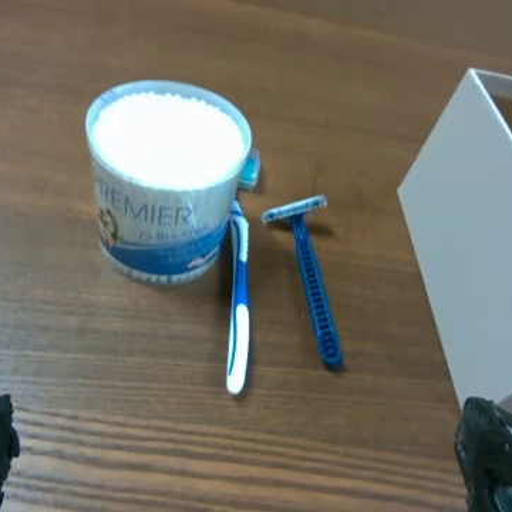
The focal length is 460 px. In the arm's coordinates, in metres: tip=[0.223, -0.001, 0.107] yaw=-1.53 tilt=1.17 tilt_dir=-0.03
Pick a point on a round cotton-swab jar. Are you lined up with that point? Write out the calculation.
Round cotton-swab jar: pixel (167, 130)
Spot straight below the gripper: below the image
Gap right in the image ≈ -0.029 m
Gap up in the image ≈ 0.155 m
Image right, in the arm's axes = (cos(yaw), sin(yaw)) = (cos(-1.53), sin(-1.53)) = (0.041, -0.999)
Image up, in the arm's axes = (-sin(yaw), cos(yaw)) = (0.999, 0.041)
Move = gap right × image right + gap up × image up = -0.029 × (0.041, -0.999) + 0.155 × (0.999, 0.041) = (0.154, 0.035) m
New position = tip + move = (0.223, -0.001) + (0.154, 0.035) = (0.377, 0.034) m
Length of the move = √(0.154² + 0.035²) = 0.158 m
Lined up (within 0.02 m)? 0.158 ≥ 0.02, so no
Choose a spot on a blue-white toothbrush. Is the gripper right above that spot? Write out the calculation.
Blue-white toothbrush: pixel (239, 339)
Spot straight below the gripper: below the image
Gap right in the image ≈ 0.019 m
Gap up in the image ≈ 0.084 m
Image right, in the arm's axes = (cos(yaw), sin(yaw)) = (cos(-1.53), sin(-1.53)) = (0.041, -0.999)
Image up, in the arm's axes = (-sin(yaw), cos(yaw)) = (0.999, 0.041)
Move = gap right × image right + gap up × image up = 0.019 × (0.041, -0.999) + 0.084 × (0.999, 0.041) = (0.085, -0.016) m
New position = tip + move = (0.223, -0.001) + (0.085, -0.016) = (0.308, -0.017) m
Length of the move = √(0.085² + (-0.016)²) = 0.086 m
Lined up (within 0.02 m)? 0.086 ≥ 0.02, so no
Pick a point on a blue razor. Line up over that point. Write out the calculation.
Blue razor: pixel (289, 212)
Spot straight below the gripper: below the image
Gap right in the image ≈ 0.051 m
Gap up in the image ≈ 0.179 m
Image right, in the arm's axes = (cos(yaw), sin(yaw)) = (cos(-1.53), sin(-1.53)) = (0.041, -0.999)
Image up, in the arm's axes = (-sin(yaw), cos(yaw)) = (0.999, 0.041)
Move = gap right × image right + gap up × image up = 0.051 × (0.041, -0.999) + 0.179 × (0.999, 0.041) = (0.181, -0.044) m
New position = tip + move = (0.223, -0.001) + (0.181, -0.044) = (0.404, -0.045) m
Length of the move = √(0.181² + (-0.044)²) = 0.186 m
Lined up to begin with (within 0.02 m)? 0.186 ≥ 0.02, so no
